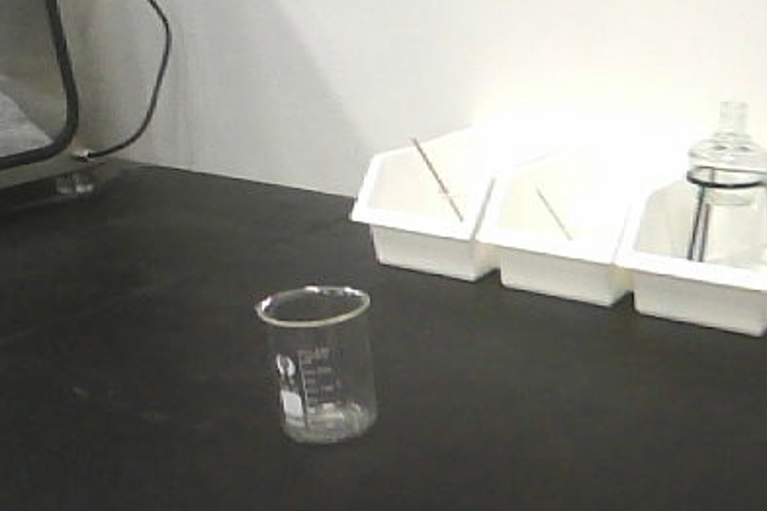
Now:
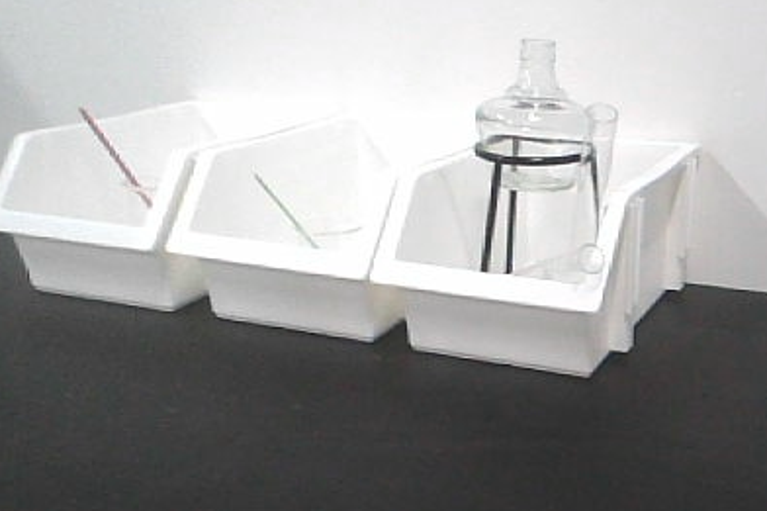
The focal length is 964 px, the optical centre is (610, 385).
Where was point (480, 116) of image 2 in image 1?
[691, 154]
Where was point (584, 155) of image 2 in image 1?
[763, 182]
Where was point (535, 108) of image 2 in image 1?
[730, 150]
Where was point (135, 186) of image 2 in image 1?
[447, 193]
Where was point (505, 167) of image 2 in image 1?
[707, 189]
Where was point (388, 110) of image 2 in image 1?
[616, 139]
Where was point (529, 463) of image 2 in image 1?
[721, 386]
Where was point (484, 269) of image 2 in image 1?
[690, 258]
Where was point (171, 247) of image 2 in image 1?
[479, 238]
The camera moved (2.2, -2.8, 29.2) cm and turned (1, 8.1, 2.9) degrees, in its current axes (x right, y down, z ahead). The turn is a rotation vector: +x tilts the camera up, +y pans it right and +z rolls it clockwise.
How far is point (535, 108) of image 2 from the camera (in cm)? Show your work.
Match in image 1: (730, 150)
Lens distortion: small
Without the rotation = (730, 150) rotated by (-1, -8.1, -2.9) degrees = (581, 167)
Disparity in y = 167 - 108 = 59 px
Pixels from centre = 167 - 385 = -218 px
Depth = (focal length × move down - pixels from centre × move ahead) / disparity = (964 × (-2.8) - (-218) × 29.2) / 59 = (-2699.2 - (-6365.6)) / 59 = 3666.4 / 59 = 62.1 cm
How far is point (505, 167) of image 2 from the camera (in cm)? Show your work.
Match in image 1: (707, 189)
Lens distortion: small
Without the rotation = (707, 189) rotated by (-1, -8.1, -2.9) degrees = (561, 206)
Disparity in x = 561 - 505 = 56 px
Pixels from centre = 561 - 610 = -49 px
Depth = (focal length × move right - pixels from centre × move ahead) / disparity = (964 × 2.2 - (-49) × 29.2) / 56 = (2120.8 - (-1430.8)) / 56 = 3551.6 / 56 = 63.4 cm
